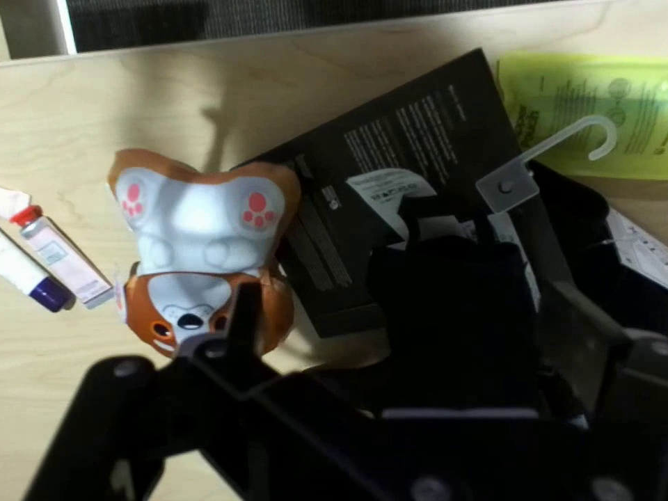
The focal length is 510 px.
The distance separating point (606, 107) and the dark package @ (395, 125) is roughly 10.7 cm.
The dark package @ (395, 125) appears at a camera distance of 25.2 cm.
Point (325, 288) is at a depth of 31.9 cm.
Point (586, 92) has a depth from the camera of 26.4 cm.
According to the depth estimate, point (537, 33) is 26.5 cm from the camera.
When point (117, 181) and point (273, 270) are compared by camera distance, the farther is point (273, 270).
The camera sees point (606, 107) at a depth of 26.4 cm.
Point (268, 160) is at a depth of 29.1 cm.
